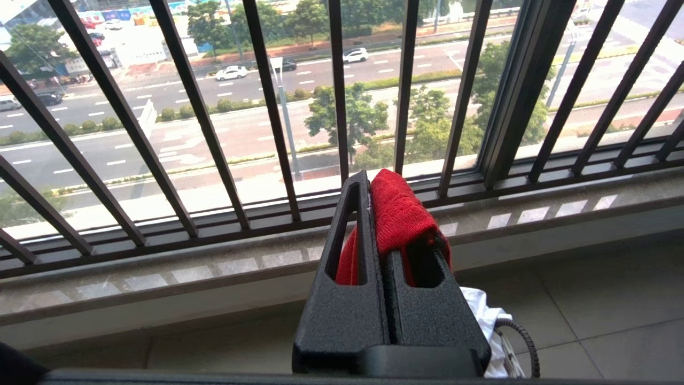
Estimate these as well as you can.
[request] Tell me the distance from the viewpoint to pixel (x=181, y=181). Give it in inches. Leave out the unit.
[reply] 30.7
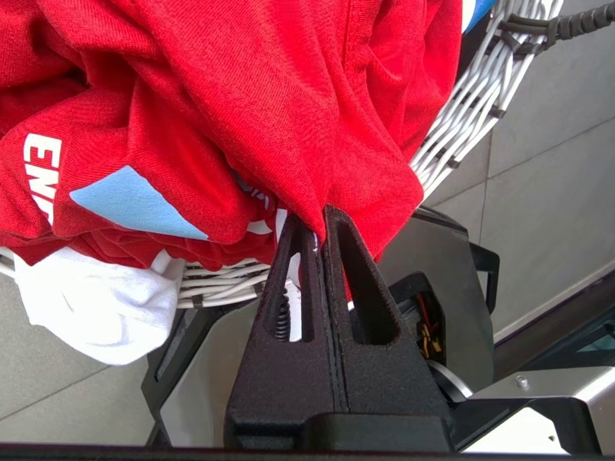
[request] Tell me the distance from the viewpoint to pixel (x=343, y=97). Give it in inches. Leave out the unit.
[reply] 5.1
